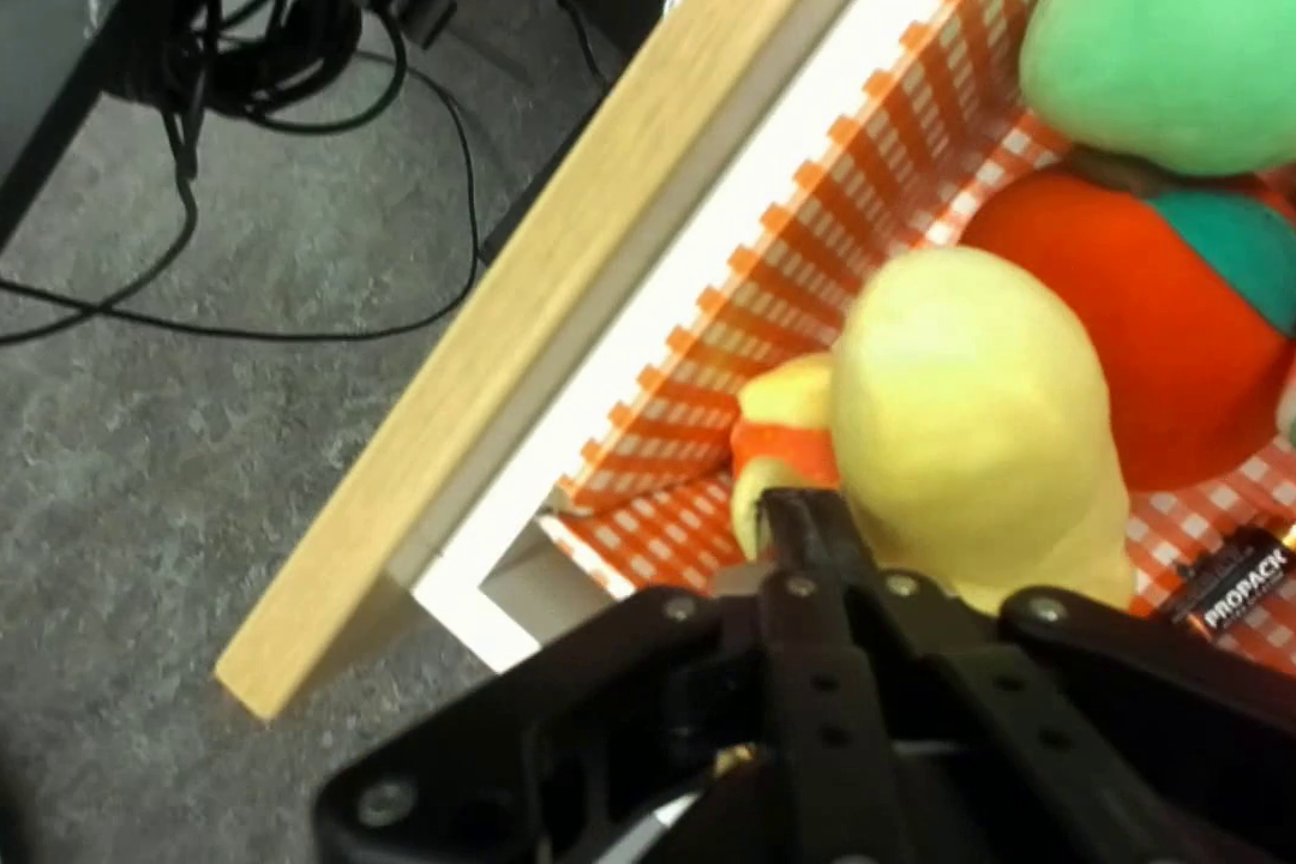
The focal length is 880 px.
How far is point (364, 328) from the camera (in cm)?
111.7
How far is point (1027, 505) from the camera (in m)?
0.159
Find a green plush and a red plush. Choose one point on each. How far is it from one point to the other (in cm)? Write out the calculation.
Green plush: pixel (1206, 84), depth ≈ 16.7 cm
Red plush: pixel (1134, 336), depth ≈ 19.2 cm
Offset in the image plane ≈ 4.5 cm
Depth offset = 19.2 - 16.7 = 2.5 cm
Straight-line distance = sqrt(offset in the image plane^2 + depth offset^2) = sqrt(4.5^2 + 2.5^2) = 5.1 cm
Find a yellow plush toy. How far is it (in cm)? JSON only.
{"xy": [966, 421], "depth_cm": 15.3}
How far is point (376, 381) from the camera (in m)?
1.132
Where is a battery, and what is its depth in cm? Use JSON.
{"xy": [1241, 587], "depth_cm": 25.5}
